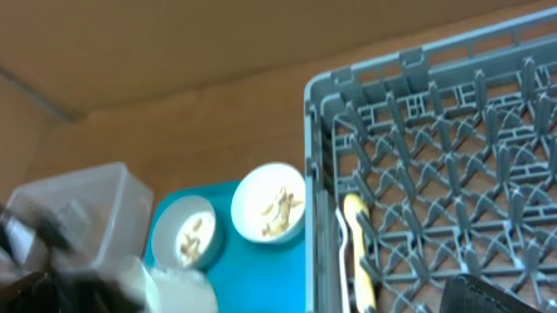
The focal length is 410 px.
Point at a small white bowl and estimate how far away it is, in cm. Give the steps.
Pixel: (276, 176)
Edge pixels: (268, 164), (268, 242)
Size in pixels = 242 − 164 = 78 px
Real size ≈ 11.6 cm
Distance from the camera = focal length × real size ÷ size in pixels = 410 × 11.6 ÷ 78 = 61.0 cm
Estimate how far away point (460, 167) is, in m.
0.515
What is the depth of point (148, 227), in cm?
73.9
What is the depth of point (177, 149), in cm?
81.7
